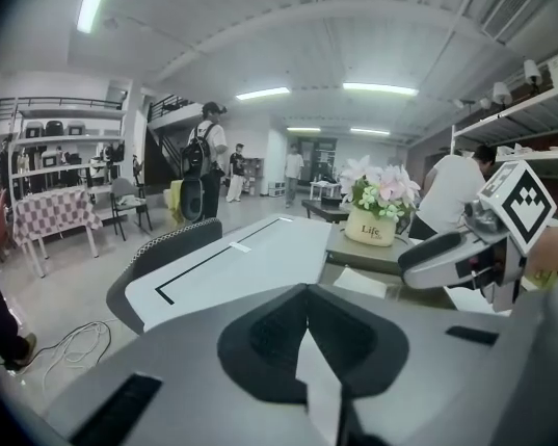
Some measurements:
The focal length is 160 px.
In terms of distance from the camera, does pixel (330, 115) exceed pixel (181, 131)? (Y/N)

N

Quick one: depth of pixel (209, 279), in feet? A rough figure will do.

1 ft

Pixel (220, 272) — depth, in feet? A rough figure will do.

1 ft

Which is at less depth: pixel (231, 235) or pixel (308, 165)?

Pixel (231, 235)

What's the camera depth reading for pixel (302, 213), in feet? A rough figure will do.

11 ft

